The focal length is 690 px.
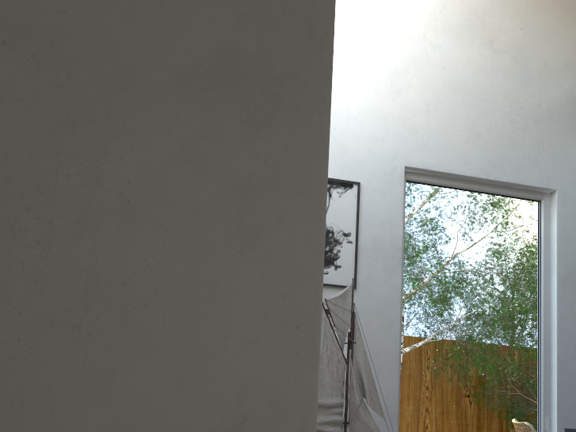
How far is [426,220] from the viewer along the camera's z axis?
404 cm

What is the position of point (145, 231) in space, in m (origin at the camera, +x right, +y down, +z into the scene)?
(-0.33, 0.04, 1.58)

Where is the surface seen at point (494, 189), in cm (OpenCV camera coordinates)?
(119, -15, 419)

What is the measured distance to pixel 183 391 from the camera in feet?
5.04

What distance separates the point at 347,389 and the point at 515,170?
184 cm

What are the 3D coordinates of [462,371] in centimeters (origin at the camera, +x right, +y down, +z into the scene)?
(96, 87, 392)

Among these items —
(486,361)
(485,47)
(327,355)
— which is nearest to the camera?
(327,355)

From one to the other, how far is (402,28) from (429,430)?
2.25 meters

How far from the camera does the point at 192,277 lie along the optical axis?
5.25 feet

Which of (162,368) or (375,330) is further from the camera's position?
(375,330)

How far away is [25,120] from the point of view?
1545 mm

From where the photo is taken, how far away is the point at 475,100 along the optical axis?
4197mm

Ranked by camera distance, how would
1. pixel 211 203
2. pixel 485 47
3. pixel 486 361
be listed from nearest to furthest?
pixel 211 203
pixel 486 361
pixel 485 47

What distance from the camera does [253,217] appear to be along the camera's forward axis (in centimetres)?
168

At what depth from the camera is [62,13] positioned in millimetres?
1625

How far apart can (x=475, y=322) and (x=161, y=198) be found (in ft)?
9.27

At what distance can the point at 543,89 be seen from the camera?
14.3 ft

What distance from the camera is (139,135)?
1628mm

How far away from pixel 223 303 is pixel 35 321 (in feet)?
1.41

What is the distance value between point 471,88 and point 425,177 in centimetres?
61

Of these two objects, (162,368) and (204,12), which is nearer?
(162,368)

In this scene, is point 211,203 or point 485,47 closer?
point 211,203

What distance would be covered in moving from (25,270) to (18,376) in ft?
0.76
